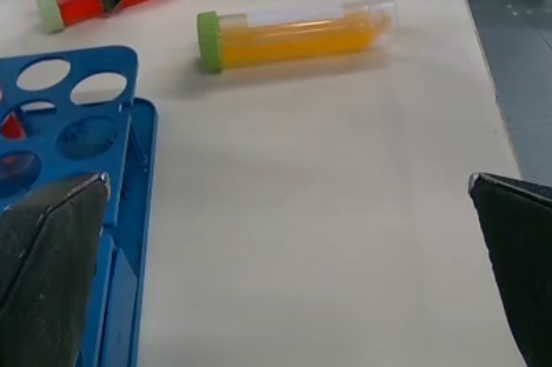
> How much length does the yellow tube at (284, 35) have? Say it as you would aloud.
twelve centimetres
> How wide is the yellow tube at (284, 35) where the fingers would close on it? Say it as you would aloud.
three centimetres
